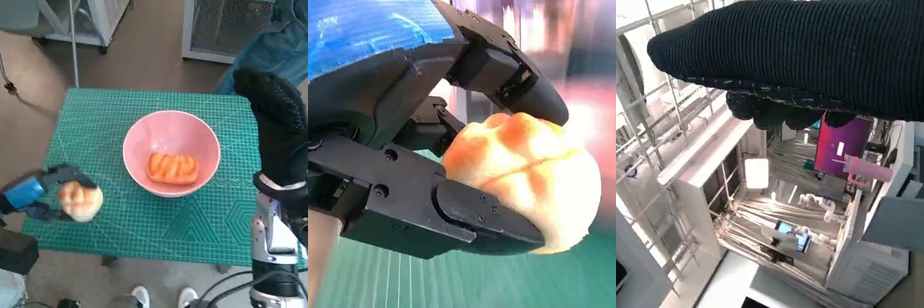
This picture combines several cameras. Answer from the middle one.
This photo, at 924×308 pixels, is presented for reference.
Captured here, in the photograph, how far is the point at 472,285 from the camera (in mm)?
191

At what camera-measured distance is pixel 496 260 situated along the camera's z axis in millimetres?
209

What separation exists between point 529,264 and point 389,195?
17.8 cm

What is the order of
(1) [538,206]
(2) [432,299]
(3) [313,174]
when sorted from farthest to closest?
(2) [432,299] → (1) [538,206] → (3) [313,174]

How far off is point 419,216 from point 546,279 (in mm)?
167

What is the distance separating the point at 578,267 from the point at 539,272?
32mm

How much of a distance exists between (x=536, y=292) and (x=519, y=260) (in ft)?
0.091

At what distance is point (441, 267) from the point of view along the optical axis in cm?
20.5

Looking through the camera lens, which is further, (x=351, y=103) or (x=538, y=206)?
(x=538, y=206)

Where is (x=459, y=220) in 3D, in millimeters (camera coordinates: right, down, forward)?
(-1, 20, 76)

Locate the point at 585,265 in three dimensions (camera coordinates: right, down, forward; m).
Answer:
(0.099, 0.090, 0.206)

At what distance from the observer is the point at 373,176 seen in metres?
0.066

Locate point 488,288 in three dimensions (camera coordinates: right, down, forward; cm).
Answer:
(2.0, 10.1, 18.9)

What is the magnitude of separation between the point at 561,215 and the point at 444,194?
4.6 cm

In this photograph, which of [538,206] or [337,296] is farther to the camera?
[337,296]

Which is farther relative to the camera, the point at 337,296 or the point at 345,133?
the point at 337,296

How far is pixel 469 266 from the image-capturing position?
0.205 m

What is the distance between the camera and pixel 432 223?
0.071 meters

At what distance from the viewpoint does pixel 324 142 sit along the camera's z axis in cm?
6.1

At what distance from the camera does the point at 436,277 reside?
19.7 cm

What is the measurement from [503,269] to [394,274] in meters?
0.088

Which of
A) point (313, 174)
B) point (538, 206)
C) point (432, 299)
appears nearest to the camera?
point (313, 174)

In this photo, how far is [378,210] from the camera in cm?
6.2
